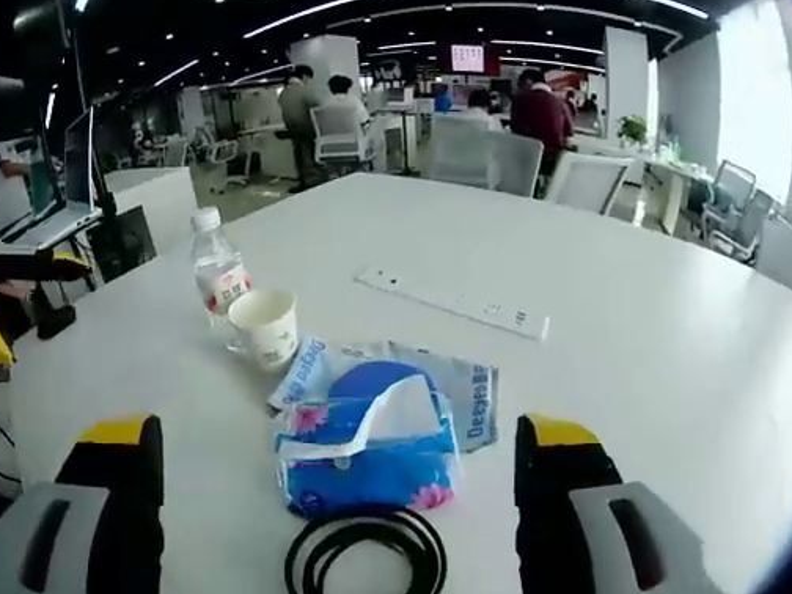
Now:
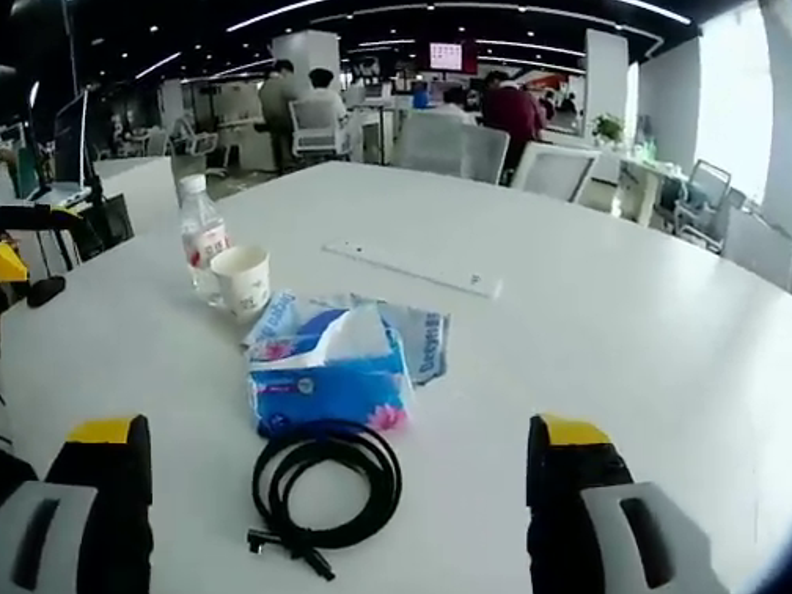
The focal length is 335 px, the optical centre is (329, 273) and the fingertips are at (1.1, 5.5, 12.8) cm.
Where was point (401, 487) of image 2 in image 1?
[446, 569]
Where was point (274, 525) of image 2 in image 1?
out of view
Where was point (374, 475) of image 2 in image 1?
[416, 557]
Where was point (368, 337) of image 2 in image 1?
[414, 414]
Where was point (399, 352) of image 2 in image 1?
[449, 429]
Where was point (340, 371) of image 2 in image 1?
[382, 454]
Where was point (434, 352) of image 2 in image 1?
[483, 415]
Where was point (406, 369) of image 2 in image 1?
[455, 445]
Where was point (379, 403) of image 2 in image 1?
[424, 483]
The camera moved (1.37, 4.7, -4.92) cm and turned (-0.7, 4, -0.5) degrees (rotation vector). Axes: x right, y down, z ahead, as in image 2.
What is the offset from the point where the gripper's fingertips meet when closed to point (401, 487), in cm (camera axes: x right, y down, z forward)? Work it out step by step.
Match in image 1: (446, 569)
Lens distortion: too large to triangulate
Depth ≈ 20.9 cm
Right of the camera ≈ 5.4 cm
Down from the camera ≈ 16.1 cm
Offset = (right, down, depth) - fingertips = (5.4, 16.1, 20.9) - (1.1, 5.5, 12.8) = (4.3, 10.6, 8.1) cm
Between the fingers? no
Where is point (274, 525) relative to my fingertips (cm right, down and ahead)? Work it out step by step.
Match in image 1: out of view, so can't triangulate
Depth ≈ 18.3 cm
Right of the camera ≈ -3.9 cm
Down from the camera ≈ 17.7 cm
Offset = (right, down, depth) - fingertips = (-3.9, 17.7, 18.3) - (1.1, 5.5, 12.8) = (-5.0, 12.2, 5.5) cm
Between the fingers? no
